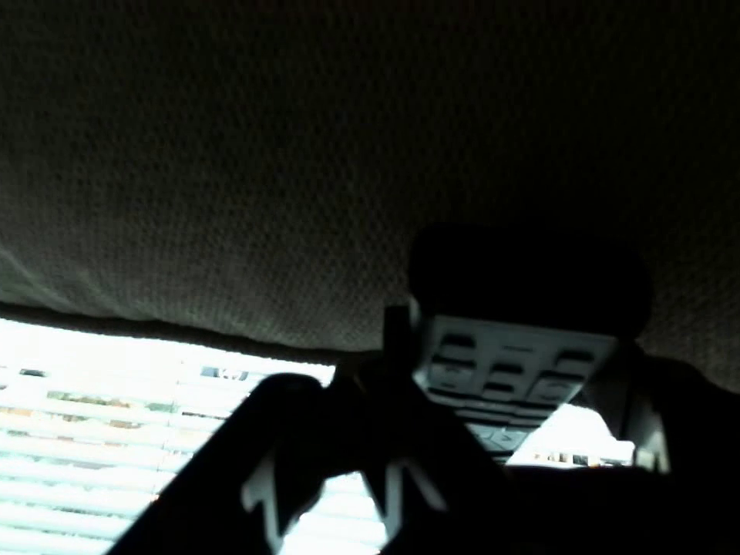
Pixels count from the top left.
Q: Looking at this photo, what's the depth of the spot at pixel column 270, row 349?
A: 23.1 cm
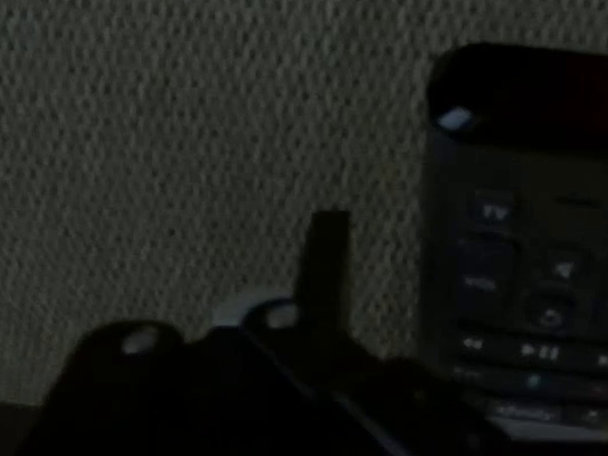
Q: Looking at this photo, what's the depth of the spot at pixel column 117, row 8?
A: 17.8 cm
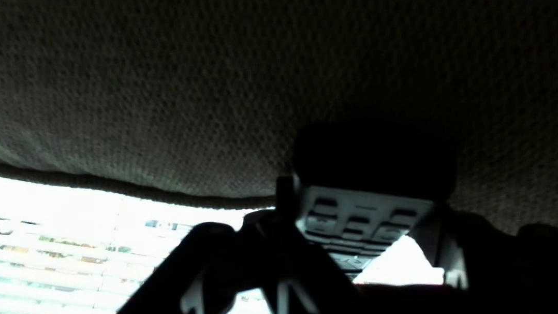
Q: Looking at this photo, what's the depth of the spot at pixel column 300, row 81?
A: 12.7 cm
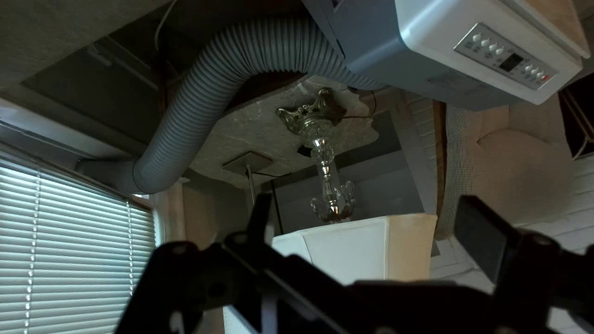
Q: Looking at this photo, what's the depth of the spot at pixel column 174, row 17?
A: 125.0 cm
